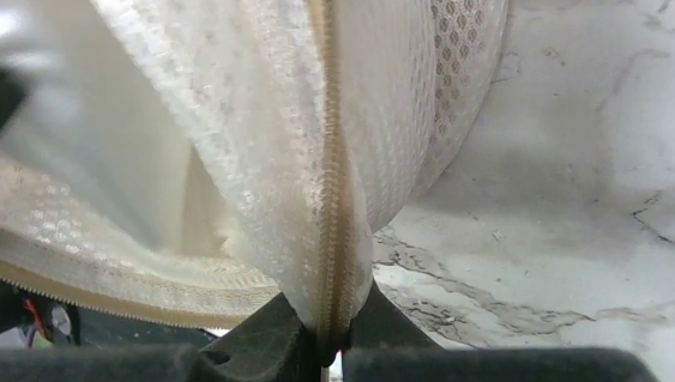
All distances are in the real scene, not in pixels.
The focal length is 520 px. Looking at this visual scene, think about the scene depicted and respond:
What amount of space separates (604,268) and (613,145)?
0.040 metres

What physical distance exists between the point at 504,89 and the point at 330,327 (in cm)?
10.9

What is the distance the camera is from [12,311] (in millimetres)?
472

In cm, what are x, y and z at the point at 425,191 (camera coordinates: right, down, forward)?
(3.3, 0.0, 19.4)

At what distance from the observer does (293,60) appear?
0.247ft

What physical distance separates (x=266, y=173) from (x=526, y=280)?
13.2 cm

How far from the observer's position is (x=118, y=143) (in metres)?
0.110

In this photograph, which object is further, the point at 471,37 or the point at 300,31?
the point at 471,37

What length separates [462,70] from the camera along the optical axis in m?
0.157

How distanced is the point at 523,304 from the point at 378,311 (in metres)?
0.107

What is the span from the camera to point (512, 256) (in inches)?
7.10

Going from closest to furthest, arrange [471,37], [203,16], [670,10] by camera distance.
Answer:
1. [203,16]
2. [670,10]
3. [471,37]

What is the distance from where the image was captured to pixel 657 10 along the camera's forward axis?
0.133 meters

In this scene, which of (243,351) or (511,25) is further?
(511,25)

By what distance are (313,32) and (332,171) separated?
2.1cm

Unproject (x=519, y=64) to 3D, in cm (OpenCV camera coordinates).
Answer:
(5.7, -4.0, 15.9)

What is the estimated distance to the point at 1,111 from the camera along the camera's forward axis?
0.312 feet

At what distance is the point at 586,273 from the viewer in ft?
0.543

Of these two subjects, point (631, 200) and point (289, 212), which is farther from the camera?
point (631, 200)

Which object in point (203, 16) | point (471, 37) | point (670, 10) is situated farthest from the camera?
point (471, 37)

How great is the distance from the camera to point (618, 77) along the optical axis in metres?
0.143

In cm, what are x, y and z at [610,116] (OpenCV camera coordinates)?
(8.0, -2.2, 14.7)

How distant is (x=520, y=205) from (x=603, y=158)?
1.22 inches
